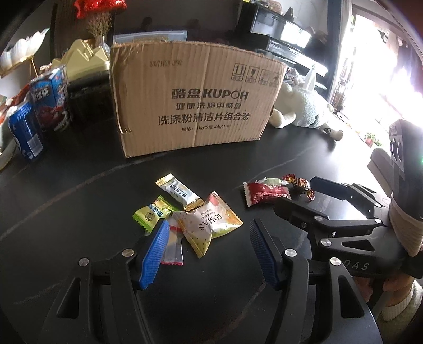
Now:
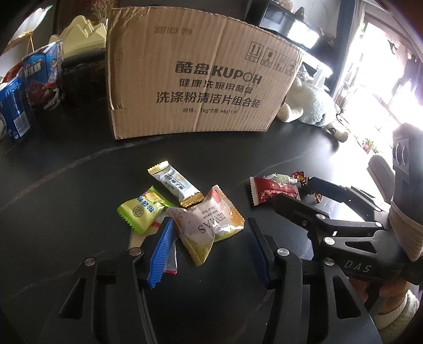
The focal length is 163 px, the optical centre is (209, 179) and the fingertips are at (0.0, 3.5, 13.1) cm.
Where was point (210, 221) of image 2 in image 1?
[207, 221]
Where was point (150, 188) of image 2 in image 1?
[158, 197]
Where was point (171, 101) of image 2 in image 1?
[171, 123]
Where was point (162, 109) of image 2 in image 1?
[164, 130]
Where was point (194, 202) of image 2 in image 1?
[195, 207]
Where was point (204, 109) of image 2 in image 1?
[199, 126]
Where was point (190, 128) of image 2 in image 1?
[190, 144]
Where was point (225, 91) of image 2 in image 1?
[217, 110]
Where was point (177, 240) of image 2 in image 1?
[183, 237]
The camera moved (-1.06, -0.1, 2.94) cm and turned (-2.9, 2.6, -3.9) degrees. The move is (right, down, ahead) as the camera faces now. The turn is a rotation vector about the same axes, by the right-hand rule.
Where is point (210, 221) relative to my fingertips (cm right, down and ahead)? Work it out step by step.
In image 1: (207, 221)
Lens distortion: small
With the camera's turn undone = (207, 221) rotated by (2.9, -2.6, 3.9) degrees = (197, 212)
Disparity in x = 197 - 210 = -13 px
Pixels from centre = 197 - 209 = -12 px
Depth = (focal length * move right - pixels from centre * move ahead) / disparity = (163 * (-1.06) - (-12) * 2.94) / (-13) = (-172.78 - (-35.28)) / (-13) = -137.5 / (-13) = 10.6 cm
Right of the camera = (x - centre x) * depth / focal length = (210 - 209) * 10.6 / 163 = 0.1 cm
Down from the camera = (y - centre y) * depth / focal length = (221 - 179) * 10.6 / 163 = 2.7 cm
From the fingertips = (right, down, depth) - fingertips = (0.1, 2.7, 10.6) - (0.0, 3.5, 13.1) = (0.1, -0.8, -2.5) cm
Between the fingers? maybe
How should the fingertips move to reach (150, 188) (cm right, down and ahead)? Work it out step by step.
In image 1: (158, 197)
Lens distortion: small
With the camera's turn undone = (158, 197) rotated by (2.9, -2.6, 3.9) degrees = (149, 185)
Disparity in y = 185 - 188 = -3 px, too small to triangulate
Depth ≈ 13.6 cm
Right of the camera ≈ -5.2 cm
Down from the camera ≈ 0.7 cm
From the fingertips = (right, down, depth) - fingertips = (-5.2, 0.7, 13.6) - (0.0, 3.5, 13.1) = (-5.2, -2.8, 0.5) cm
Between the fingers? no
